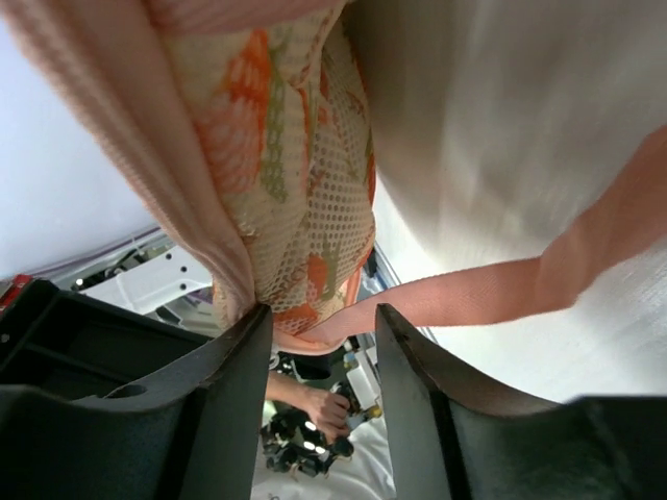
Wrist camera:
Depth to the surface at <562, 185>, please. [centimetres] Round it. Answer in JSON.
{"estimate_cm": 10}
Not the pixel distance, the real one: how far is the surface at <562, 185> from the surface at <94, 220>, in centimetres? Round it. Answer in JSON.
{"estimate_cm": 83}
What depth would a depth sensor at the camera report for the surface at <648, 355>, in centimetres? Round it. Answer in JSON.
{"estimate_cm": 10}
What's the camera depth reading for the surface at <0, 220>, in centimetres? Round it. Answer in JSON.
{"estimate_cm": 68}
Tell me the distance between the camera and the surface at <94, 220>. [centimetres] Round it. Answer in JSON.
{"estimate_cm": 76}
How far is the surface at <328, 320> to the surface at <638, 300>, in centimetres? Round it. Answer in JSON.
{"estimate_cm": 11}
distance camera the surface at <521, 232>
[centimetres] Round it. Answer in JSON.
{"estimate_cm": 13}
